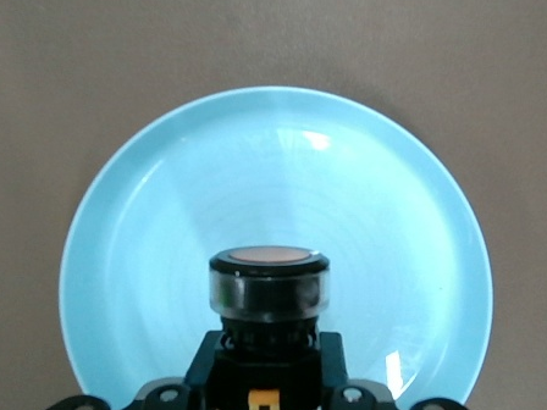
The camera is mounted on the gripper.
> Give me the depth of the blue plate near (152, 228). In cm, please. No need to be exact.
22 centimeters
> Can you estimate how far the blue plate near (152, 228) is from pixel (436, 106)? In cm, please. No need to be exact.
14 centimeters
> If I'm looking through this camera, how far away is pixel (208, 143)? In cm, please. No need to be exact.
21 centimeters
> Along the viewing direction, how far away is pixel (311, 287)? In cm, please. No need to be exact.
13 centimeters
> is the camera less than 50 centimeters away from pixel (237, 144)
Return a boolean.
true
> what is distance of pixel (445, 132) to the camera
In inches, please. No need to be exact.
8 inches
